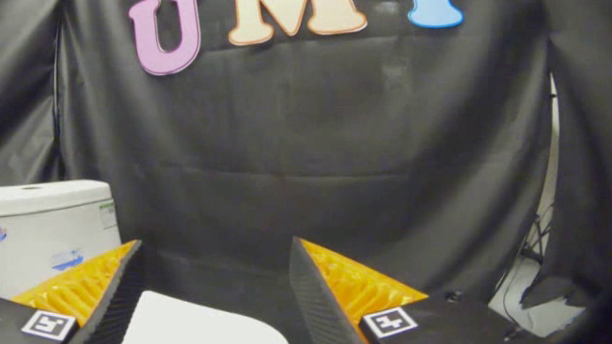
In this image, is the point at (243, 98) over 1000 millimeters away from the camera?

No.

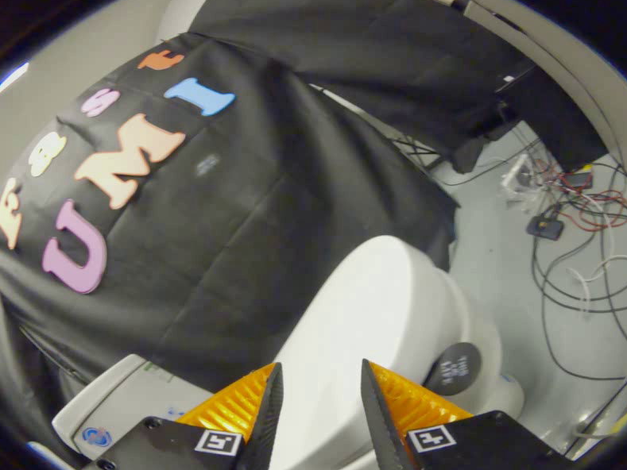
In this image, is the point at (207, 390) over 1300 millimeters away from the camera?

No.

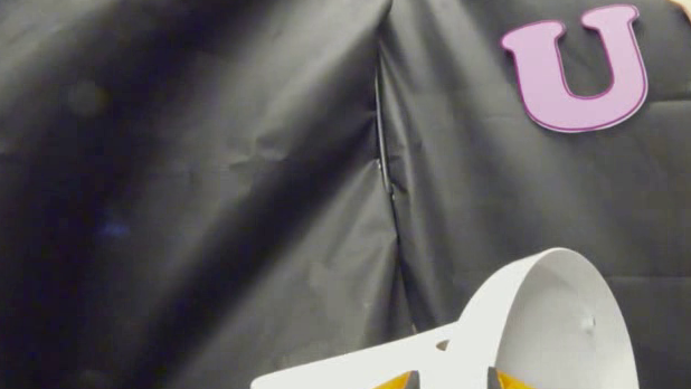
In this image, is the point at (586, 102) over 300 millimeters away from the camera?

Yes.

